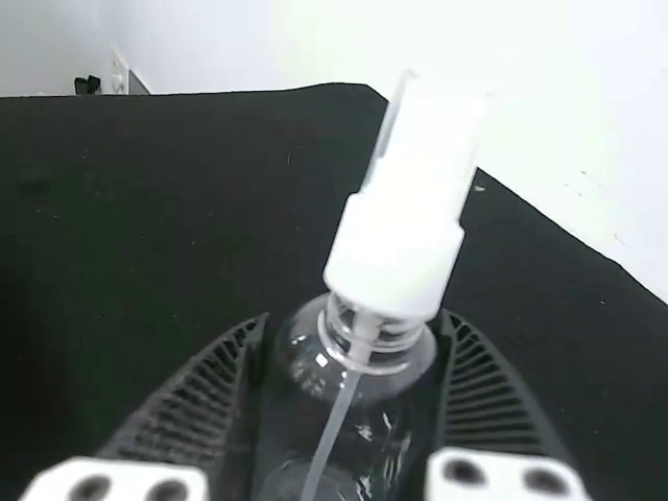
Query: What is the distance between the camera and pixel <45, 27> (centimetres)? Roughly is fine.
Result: 129 cm
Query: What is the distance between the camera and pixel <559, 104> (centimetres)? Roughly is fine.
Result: 34 cm
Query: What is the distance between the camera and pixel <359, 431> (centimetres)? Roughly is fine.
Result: 11 cm
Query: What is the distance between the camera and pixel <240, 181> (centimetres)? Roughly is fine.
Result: 30 cm
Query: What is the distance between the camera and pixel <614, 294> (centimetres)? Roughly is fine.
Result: 28 cm
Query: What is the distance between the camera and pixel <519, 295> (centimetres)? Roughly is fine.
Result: 26 cm
